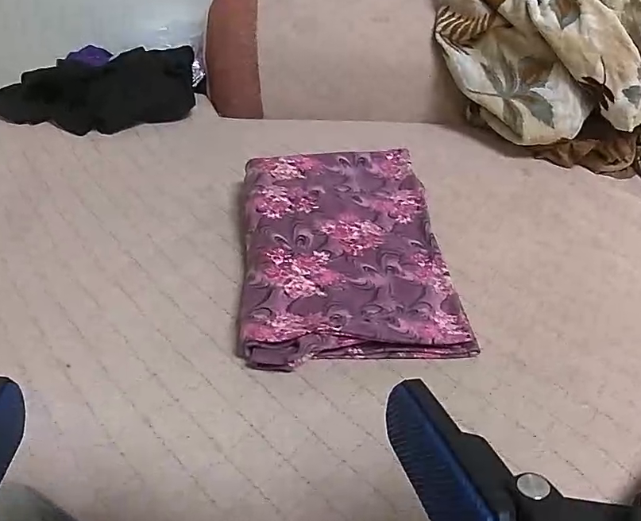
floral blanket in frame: YES.
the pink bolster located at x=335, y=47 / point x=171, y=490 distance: 714 mm.
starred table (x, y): Not visible.
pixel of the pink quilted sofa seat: x=73, y=269
